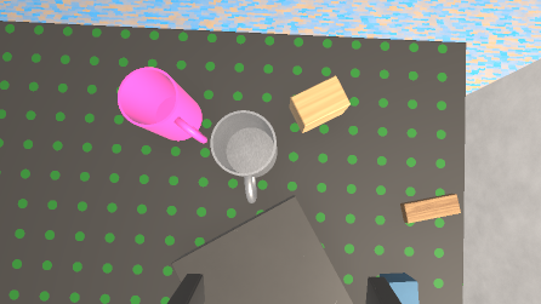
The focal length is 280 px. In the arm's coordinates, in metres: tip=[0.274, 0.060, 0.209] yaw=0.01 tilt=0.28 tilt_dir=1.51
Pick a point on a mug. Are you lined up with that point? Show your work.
Mug: pixel (244, 147)
Going straight down, the gripper lands at: (281, 218)
Error right in the picture ≈ -0.059 m
Error up in the picture ≈ 0.105 m
Picture right, in the arm's axes = (cos(yaw), sin(yaw)) = (cos(0.01), sin(0.01)) = (1.000, 0.010)
Picture up, in the arm's axes = (-sin(yaw), cos(yaw)) = (-0.010, 1.000)
Move = error right * picture right + error up * picture up = -0.059 * (1.000, 0.010) + 0.105 * (-0.010, 1.000) = (-0.060, 0.104) m
Target = tip + move = (0.274, 0.060) + (-0.060, 0.104) = (0.214, 0.164) m
Length of the move = sqrt((-0.060)^2 + 0.104^2) = 0.120 m
Lined up (within 0.02 m)? 0.120 >= 0.02, so no
